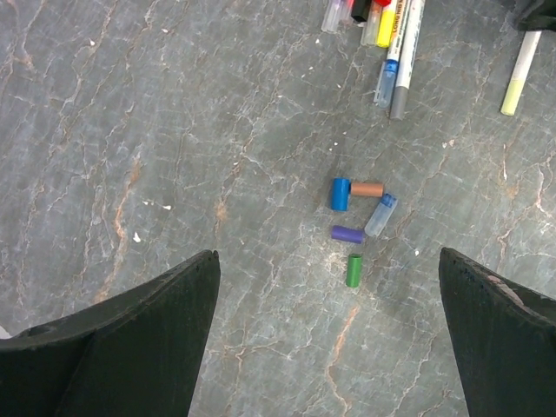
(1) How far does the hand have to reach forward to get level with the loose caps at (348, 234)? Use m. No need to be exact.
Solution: Around 0.13 metres
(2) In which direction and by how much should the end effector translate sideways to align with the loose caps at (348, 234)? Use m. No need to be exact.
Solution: Right 0.02 metres
